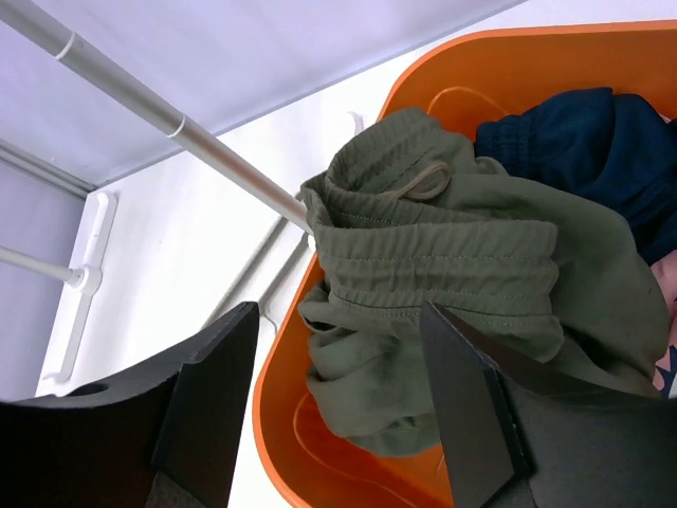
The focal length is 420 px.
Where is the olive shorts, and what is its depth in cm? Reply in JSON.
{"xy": [444, 243], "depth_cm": 20.5}
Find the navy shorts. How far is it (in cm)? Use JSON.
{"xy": [571, 139], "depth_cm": 28.2}
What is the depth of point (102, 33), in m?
0.584
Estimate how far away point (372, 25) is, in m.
0.586
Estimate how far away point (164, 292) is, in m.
0.660
